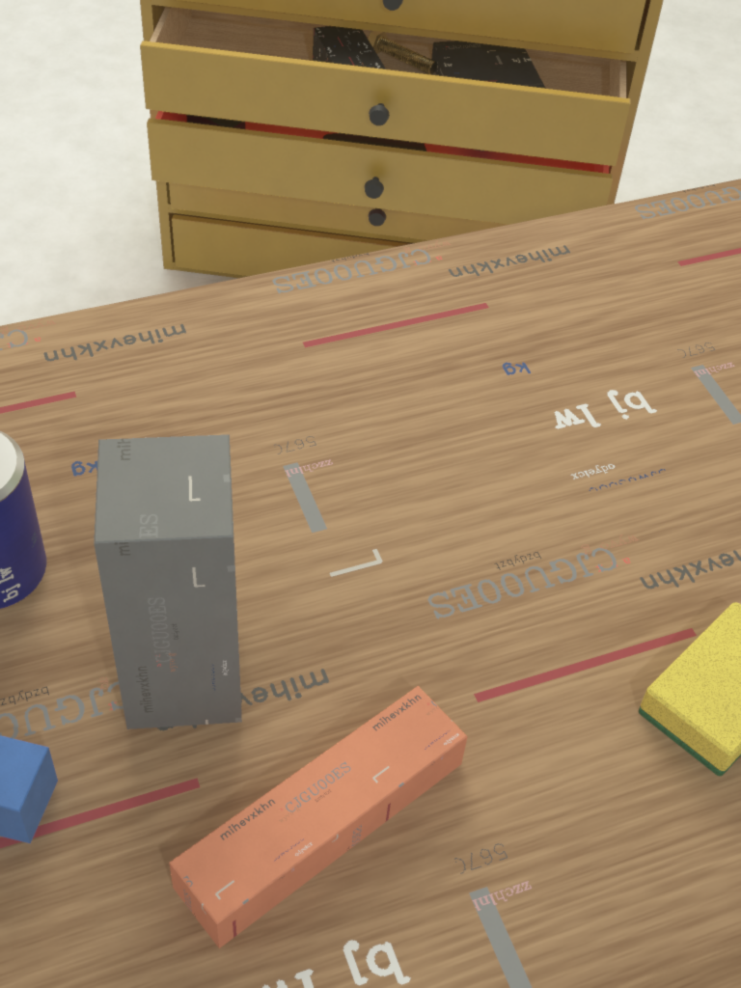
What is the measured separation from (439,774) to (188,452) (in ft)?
0.834

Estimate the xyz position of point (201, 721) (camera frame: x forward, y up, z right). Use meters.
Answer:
(0.809, -0.143, -0.107)

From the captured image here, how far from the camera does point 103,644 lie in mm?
848

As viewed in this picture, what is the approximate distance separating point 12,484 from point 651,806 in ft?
1.448

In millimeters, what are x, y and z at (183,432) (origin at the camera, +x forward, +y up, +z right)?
(974, 46, -141)

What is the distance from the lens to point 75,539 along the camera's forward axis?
903 mm

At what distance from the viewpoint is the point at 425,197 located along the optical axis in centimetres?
181.3

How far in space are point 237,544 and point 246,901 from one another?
0.912 ft

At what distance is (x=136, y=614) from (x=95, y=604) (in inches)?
6.45

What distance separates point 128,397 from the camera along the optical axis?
0.994 m

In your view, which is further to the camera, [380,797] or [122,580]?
[380,797]

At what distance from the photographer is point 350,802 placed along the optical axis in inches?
29.32

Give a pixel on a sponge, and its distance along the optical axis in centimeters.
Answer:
(702, 696), 81.2 centimeters

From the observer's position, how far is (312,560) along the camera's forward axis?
2.960 ft

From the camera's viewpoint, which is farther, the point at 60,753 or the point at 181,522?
the point at 60,753

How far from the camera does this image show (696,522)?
943mm

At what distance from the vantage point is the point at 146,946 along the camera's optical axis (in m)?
0.721

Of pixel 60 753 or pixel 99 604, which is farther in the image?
pixel 99 604
